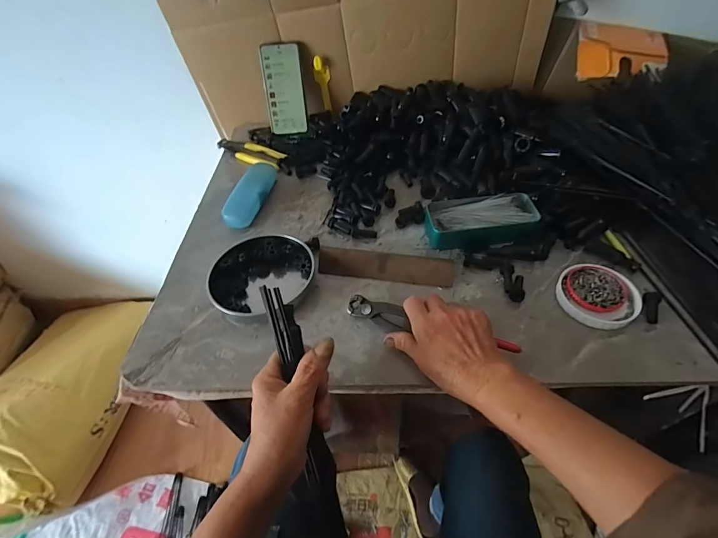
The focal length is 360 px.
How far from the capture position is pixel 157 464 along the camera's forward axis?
109.0cm

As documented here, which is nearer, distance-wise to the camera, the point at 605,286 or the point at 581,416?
the point at 581,416

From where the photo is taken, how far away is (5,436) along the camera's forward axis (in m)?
0.94

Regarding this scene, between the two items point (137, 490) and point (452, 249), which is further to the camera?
point (137, 490)

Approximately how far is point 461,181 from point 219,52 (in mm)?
550

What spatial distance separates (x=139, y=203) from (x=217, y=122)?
1295mm

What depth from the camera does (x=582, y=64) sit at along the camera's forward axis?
0.65 meters

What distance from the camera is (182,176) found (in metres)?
1.97

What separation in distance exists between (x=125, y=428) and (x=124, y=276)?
0.80 meters

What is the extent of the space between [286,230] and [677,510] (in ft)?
1.68

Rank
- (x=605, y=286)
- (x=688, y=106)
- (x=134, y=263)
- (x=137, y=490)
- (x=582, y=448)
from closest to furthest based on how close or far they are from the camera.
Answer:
1. (x=582, y=448)
2. (x=605, y=286)
3. (x=688, y=106)
4. (x=137, y=490)
5. (x=134, y=263)

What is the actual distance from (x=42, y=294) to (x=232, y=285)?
4.564 feet

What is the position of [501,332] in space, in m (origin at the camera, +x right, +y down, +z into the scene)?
(0.170, 0.076, 0.435)

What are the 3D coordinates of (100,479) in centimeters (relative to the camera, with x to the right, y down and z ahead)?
(-76.3, 62.1, 107.6)

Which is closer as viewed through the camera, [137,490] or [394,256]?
[394,256]

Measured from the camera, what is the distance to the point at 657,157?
20.95 inches

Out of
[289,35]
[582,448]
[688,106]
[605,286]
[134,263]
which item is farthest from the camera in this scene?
[134,263]

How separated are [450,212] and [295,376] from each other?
339 millimetres

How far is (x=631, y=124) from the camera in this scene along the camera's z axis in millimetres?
575

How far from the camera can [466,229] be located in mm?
507

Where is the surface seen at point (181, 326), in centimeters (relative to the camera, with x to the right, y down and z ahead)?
(-22.9, 7.5, 47.1)

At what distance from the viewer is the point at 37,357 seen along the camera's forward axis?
1.18m

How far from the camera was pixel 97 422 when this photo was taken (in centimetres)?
106.2
